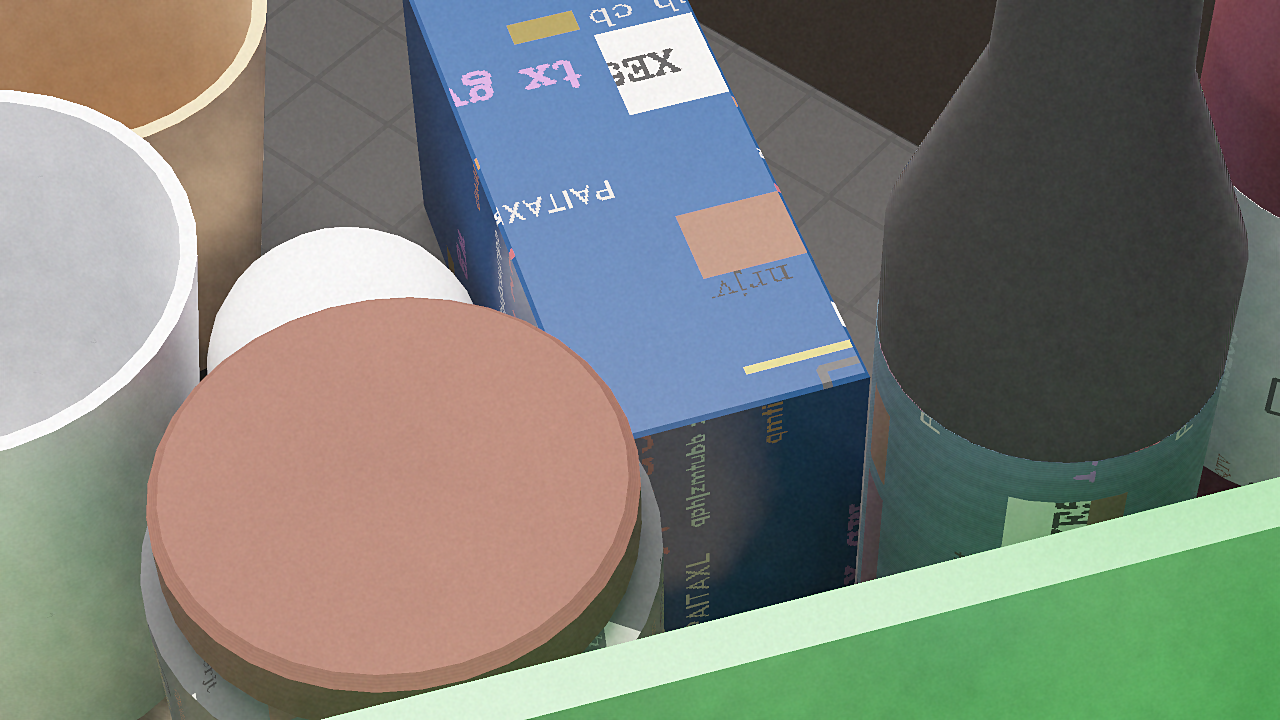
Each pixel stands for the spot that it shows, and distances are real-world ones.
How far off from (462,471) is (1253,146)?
0.150 m

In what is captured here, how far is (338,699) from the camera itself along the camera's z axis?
1.513 feet

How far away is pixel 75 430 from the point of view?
0.494 m

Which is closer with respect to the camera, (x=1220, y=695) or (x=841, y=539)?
(x=1220, y=695)

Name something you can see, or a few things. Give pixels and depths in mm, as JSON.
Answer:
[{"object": "jar", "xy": [392, 514], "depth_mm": 478}]

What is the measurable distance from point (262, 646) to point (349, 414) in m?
0.048

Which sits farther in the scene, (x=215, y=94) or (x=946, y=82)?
(x=946, y=82)

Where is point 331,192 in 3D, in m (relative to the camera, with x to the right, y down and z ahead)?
(-0.072, -0.039, 0.677)

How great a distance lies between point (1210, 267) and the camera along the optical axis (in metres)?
0.462

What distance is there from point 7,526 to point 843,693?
0.497 feet

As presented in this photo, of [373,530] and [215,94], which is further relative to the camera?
[215,94]

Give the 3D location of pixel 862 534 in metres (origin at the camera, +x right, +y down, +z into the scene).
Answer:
(0.042, 0.033, 0.542)

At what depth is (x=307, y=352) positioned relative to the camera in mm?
501

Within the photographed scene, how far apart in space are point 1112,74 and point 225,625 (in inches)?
6.47

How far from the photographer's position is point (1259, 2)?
19.58 inches

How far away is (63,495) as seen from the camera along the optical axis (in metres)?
0.507

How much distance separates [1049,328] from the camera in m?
0.457

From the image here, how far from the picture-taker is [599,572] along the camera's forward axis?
47.1cm
